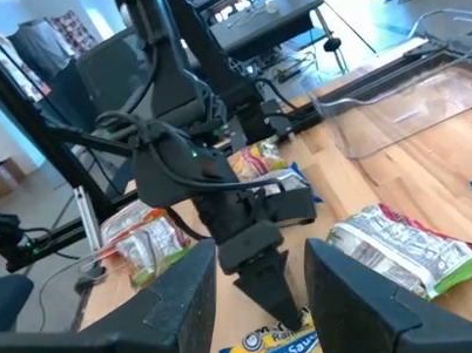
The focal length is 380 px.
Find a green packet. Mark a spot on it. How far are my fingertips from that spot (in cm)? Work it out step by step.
Where the fingertips would meet: pixel (264, 252), depth ~ 10.9 cm
Green packet: pixel (423, 259), depth ~ 34.6 cm
Ahead = object depth - fingertip depth = 34.6 - 10.9 = 23.7 cm
Right of the fingertips ~ 16.9 cm
Down from the fingertips ~ 4.7 cm
Straight-line distance = sqrt(ahead**2 + right**2 + down**2) = sqrt(23.7**2 + 16.9**2 + 4.7**2) = 29.5 cm
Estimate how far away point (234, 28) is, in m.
1.188
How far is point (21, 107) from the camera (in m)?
0.678
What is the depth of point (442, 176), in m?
0.467
